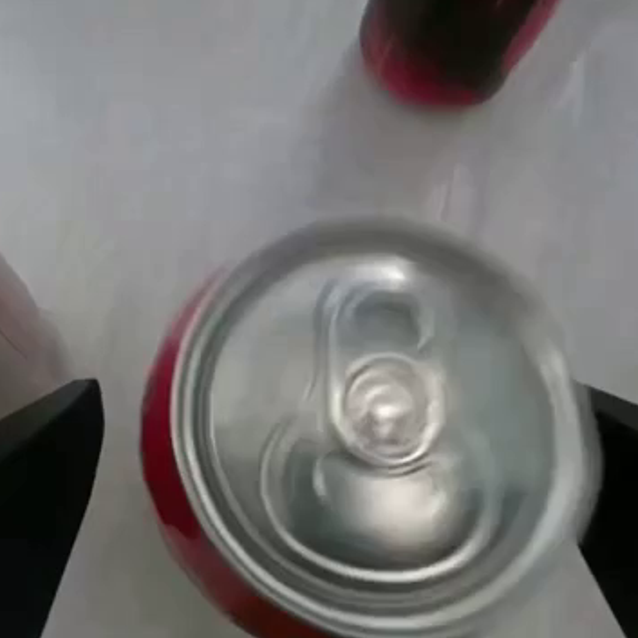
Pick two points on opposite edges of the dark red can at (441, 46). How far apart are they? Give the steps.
Actual size: about 6.2 cm
Endpoints: (362, 46), (526, 46)
Size in pixels = 526 - 362 = 164 px
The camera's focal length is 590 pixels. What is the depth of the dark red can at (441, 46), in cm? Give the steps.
Distance = focal length * actual size / size in pixels = 590 * 6.2 / 164 = 22.3 cm
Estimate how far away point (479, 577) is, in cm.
7.0
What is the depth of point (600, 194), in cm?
24.1
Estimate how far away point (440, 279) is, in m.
0.081
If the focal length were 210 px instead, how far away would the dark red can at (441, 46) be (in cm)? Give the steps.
Distance = focal length * actual size / size in pixels = 210 * 6.2 / 164 = 7.9 cm
